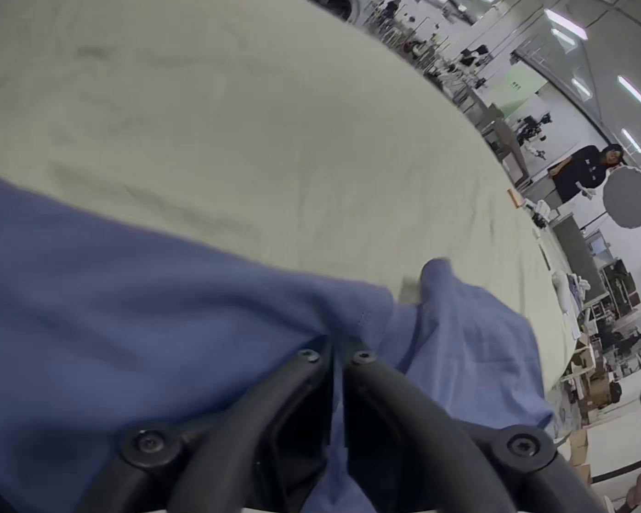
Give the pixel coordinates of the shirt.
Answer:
[116, 325]

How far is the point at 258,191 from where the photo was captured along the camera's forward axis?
155 millimetres

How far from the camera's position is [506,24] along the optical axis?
11.628 ft

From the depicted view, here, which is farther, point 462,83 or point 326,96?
point 462,83

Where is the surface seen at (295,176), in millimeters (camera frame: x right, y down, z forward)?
(-18, -56, 178)

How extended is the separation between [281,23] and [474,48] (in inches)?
300.90

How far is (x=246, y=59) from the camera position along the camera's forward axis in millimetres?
209

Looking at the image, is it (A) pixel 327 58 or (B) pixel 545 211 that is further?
(B) pixel 545 211

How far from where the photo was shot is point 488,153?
0.86m

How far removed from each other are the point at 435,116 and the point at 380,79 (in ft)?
0.69

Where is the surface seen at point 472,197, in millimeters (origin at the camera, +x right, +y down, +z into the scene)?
(267, -99, 399)

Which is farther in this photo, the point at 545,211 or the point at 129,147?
the point at 545,211

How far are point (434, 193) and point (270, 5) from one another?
48.4 centimetres

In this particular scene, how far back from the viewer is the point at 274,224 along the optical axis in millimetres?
152

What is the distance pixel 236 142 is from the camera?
0.524 ft

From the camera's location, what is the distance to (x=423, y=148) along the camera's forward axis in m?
0.36

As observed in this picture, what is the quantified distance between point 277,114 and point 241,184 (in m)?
0.09

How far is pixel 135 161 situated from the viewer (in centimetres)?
11.4
